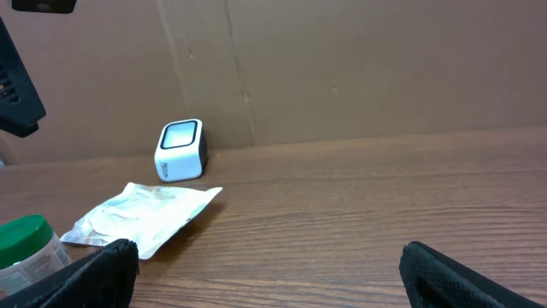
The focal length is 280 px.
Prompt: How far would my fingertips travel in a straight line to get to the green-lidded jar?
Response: 14.2 inches.

